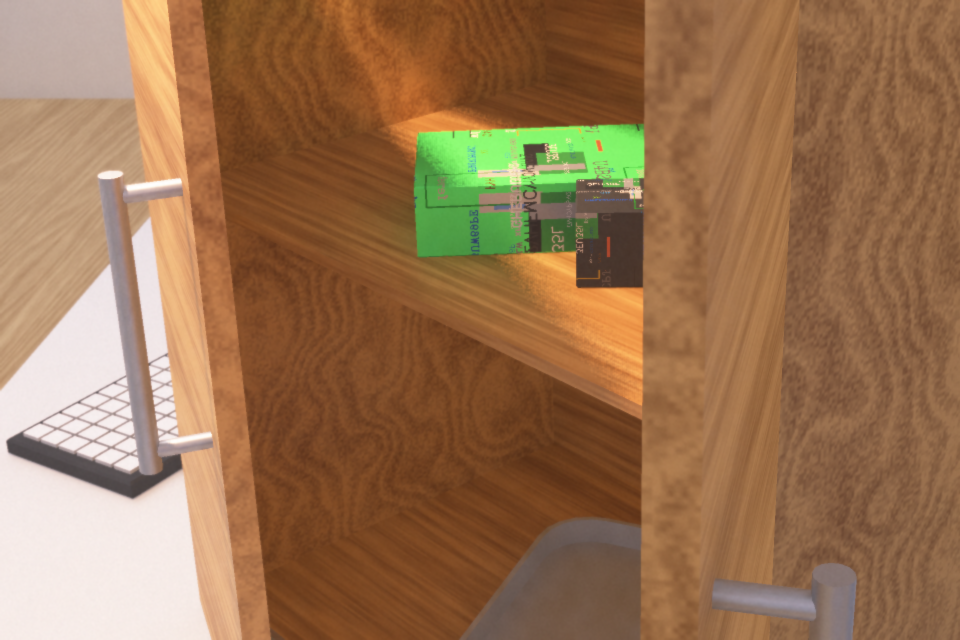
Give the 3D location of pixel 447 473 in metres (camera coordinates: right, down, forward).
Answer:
(-0.023, 0.106, 1.114)

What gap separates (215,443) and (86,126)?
3.711 meters

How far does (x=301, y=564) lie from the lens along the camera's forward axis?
1.041 m

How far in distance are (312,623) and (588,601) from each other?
6.67 inches

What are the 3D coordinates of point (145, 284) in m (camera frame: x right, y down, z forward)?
(-0.310, -0.033, 1.490)

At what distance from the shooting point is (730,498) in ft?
1.438

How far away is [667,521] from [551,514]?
0.714 metres

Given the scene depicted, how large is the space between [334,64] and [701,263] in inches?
24.80

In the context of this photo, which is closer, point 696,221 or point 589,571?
point 696,221

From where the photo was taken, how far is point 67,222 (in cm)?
364.5

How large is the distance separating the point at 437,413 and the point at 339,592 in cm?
14.6

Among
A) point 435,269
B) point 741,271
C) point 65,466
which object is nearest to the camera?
point 741,271

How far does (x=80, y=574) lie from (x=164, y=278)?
0.269m

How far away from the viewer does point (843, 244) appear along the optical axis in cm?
60.1

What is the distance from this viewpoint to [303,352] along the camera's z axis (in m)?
0.999

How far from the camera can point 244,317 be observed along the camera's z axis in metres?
0.961

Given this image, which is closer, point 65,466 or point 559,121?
point 559,121

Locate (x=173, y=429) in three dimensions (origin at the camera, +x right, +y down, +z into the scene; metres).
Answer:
(-0.228, 0.082, 1.198)

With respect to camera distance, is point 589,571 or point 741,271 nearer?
point 741,271

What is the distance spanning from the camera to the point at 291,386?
1.001 m

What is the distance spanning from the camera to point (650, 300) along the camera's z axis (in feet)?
1.165

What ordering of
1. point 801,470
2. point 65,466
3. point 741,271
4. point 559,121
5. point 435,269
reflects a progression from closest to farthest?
point 741,271 < point 801,470 < point 435,269 < point 559,121 < point 65,466

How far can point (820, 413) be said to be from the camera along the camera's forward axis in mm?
625
